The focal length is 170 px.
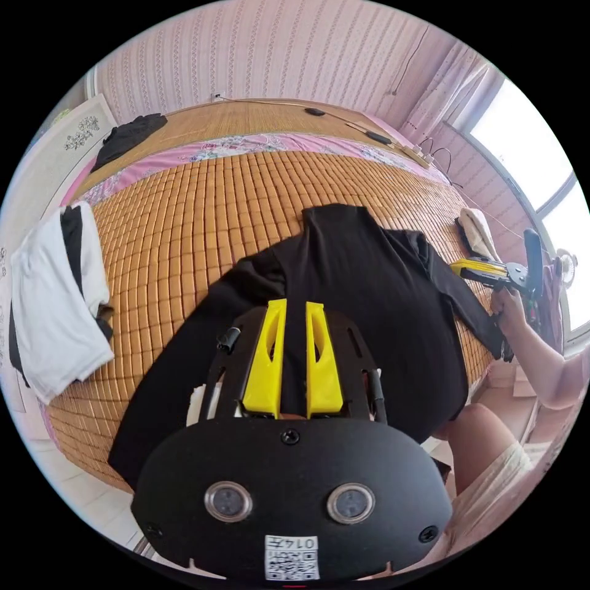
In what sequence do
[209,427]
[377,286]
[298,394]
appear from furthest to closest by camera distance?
1. [377,286]
2. [298,394]
3. [209,427]

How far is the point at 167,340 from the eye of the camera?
0.770 ft

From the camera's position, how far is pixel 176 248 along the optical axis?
28.1 centimetres

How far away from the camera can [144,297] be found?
0.798ft

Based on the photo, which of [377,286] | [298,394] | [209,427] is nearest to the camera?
[209,427]

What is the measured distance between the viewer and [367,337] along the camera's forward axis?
0.957ft

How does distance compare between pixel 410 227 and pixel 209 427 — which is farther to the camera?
pixel 410 227

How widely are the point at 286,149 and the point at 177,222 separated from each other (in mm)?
439

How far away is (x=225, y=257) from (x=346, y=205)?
299 millimetres

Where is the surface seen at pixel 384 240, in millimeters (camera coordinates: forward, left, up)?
(364, -205, 143)

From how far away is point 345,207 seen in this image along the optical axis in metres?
0.36

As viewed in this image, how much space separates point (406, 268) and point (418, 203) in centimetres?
36.9

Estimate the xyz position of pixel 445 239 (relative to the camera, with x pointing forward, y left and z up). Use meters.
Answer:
(0.457, -0.527, 0.220)

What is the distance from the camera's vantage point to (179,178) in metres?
0.34

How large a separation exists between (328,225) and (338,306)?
181 mm

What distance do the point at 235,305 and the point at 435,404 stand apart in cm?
47.0

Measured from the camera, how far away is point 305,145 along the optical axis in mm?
478

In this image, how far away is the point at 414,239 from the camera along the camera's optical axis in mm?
373

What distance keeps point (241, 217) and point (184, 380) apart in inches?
12.89

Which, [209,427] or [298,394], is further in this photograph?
[298,394]

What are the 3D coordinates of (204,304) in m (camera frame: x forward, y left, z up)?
(0.261, 0.154, -0.006)

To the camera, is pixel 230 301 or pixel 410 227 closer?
pixel 230 301

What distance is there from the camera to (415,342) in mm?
304
